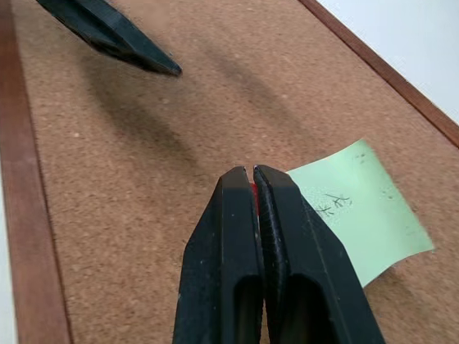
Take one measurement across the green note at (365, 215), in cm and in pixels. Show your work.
Physical size ~ 5.3 cm
Edges: (327, 157), (396, 262)
Size in the image = sqrt((396 - 327)**2 + (262 - 157)**2) = 126 px
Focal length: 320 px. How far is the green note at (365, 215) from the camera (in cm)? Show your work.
Distance = focal length * physical size / size in the image = 320 * 5.3 / 126 = 13.5 cm
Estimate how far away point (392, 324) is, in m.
0.143
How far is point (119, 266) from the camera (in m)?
0.142
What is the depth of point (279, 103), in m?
0.222
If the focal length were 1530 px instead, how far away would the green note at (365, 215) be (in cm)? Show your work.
Distance = focal length * physical size / size in the image = 1530 * 5.3 / 126 = 64.4 cm
